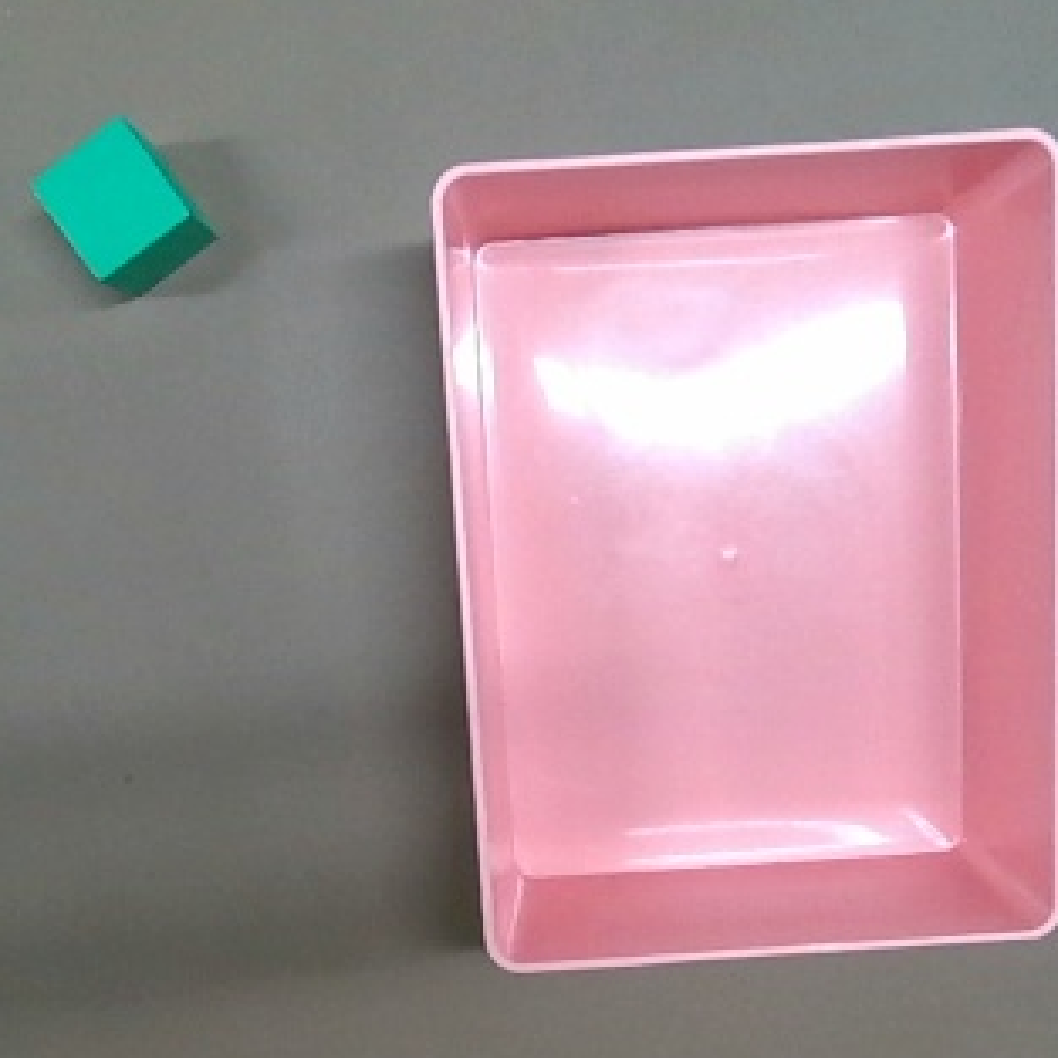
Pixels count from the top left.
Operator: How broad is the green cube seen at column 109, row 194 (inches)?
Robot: Somewhere near 2.0in.
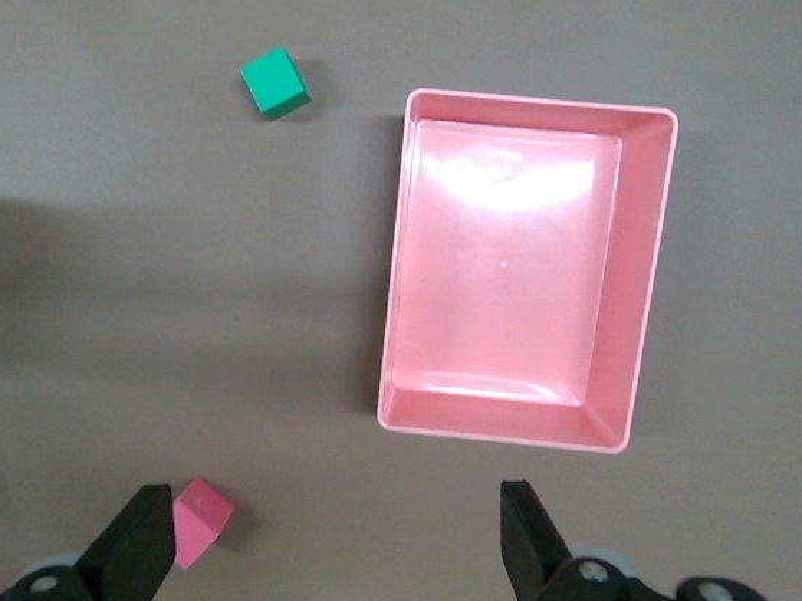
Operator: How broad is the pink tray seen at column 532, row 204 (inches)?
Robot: Somewhere near 10.2in.
